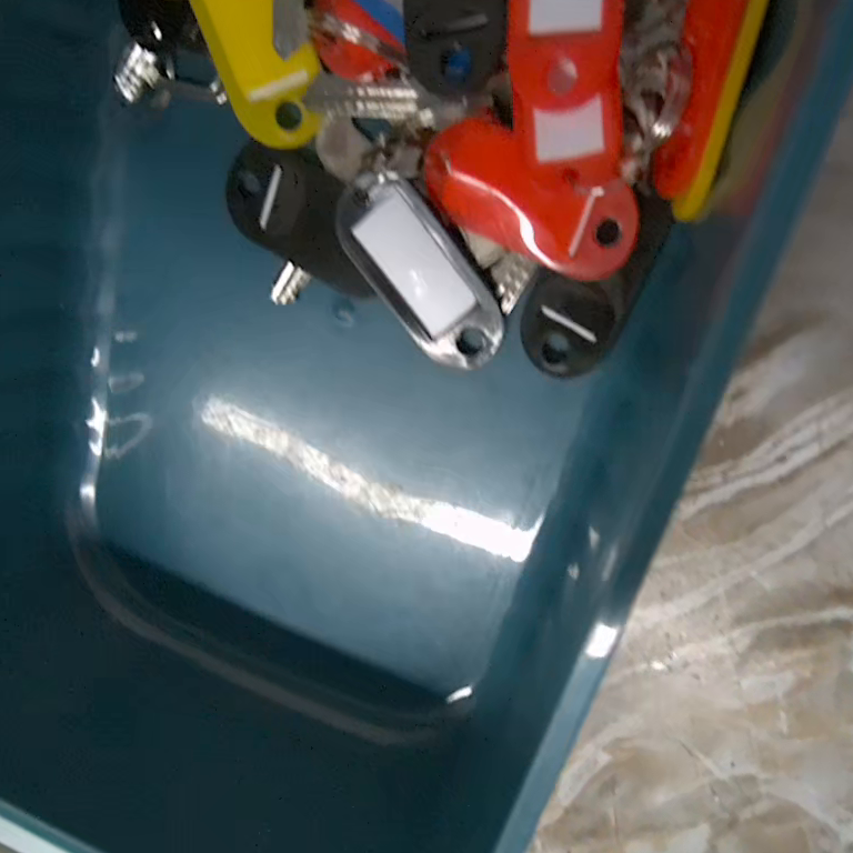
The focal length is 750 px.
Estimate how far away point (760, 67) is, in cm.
13.3
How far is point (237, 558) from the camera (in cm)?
21.8
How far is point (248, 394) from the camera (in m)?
0.202
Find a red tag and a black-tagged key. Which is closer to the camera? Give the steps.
Red tag: pixel (554, 43), depth ≈ 14.4 cm
Black-tagged key: pixel (280, 192), depth ≈ 18.0 cm
Comparison: 14.4 < 18.0
Closer: red tag
